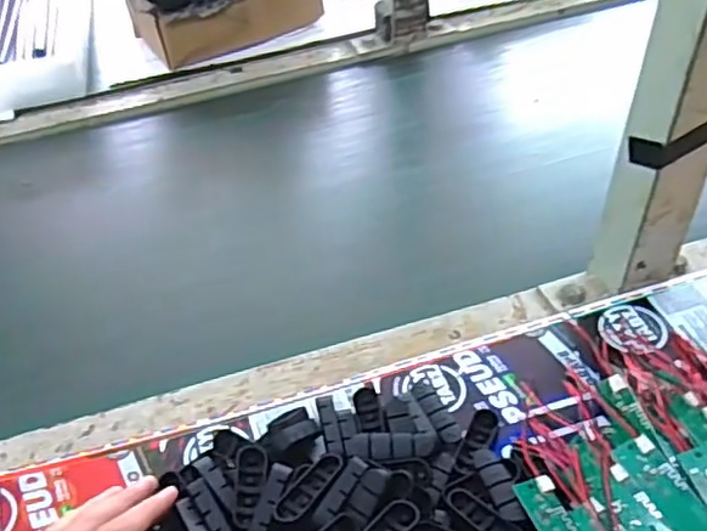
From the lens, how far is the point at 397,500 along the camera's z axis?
1.221ft

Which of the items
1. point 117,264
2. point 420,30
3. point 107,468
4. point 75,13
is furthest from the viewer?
point 75,13

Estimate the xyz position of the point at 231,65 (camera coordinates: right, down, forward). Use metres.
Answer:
(-0.143, -0.229, 0.849)

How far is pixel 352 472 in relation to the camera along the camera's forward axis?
0.39 metres

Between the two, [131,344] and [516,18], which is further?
[516,18]

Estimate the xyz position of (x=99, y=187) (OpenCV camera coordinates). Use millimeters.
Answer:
(-276, -83, 774)

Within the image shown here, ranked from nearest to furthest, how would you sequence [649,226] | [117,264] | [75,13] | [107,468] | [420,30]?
[107,468], [649,226], [117,264], [420,30], [75,13]

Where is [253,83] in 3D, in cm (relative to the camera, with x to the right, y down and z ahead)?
(-11.6, -20.5, 83.6)

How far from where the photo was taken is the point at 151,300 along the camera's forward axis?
81.6cm

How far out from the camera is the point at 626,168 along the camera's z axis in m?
0.49

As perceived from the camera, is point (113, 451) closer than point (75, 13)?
Yes

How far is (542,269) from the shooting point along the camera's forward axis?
2.584 ft

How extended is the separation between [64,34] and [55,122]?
7.01 inches

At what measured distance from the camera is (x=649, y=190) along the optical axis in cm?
47.3

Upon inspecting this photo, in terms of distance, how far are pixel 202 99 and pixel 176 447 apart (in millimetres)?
479

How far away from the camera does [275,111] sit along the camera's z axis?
2.802 ft

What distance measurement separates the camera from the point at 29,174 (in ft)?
2.43

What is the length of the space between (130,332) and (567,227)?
486 mm

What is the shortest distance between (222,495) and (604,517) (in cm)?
20.2

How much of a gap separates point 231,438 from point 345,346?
12.7cm

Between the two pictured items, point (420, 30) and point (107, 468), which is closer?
point (107, 468)

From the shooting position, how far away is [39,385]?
72.0 cm

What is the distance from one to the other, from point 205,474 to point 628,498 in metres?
0.23
